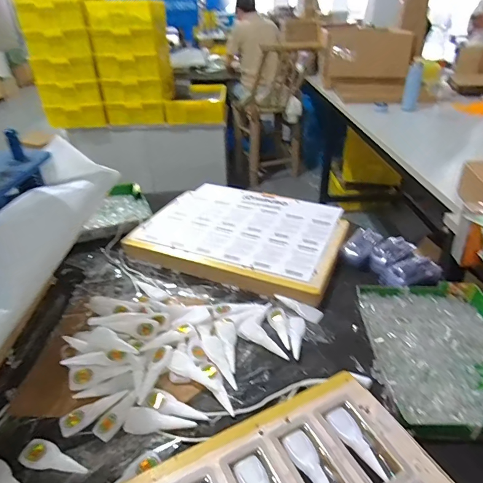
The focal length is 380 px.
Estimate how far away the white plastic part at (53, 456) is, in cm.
43.6
